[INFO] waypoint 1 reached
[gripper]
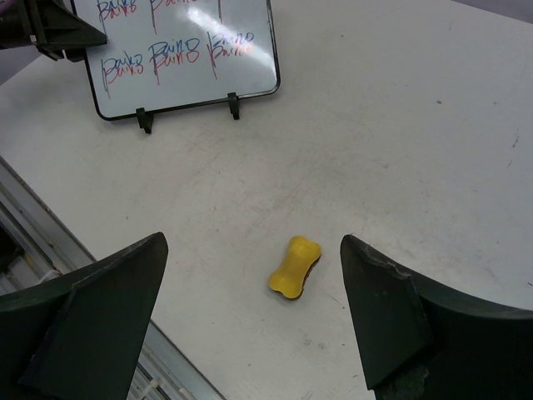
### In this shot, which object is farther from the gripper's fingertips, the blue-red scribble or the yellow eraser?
blue-red scribble

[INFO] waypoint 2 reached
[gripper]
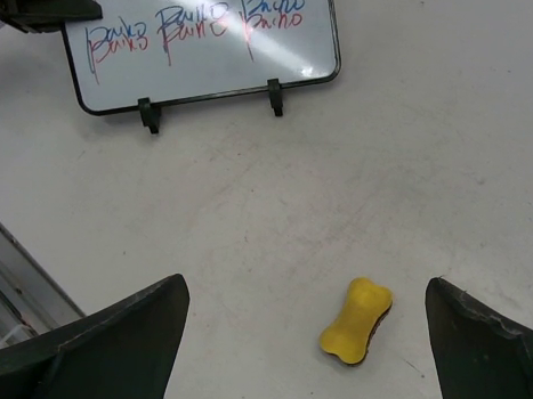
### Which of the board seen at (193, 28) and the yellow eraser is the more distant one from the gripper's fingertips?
board

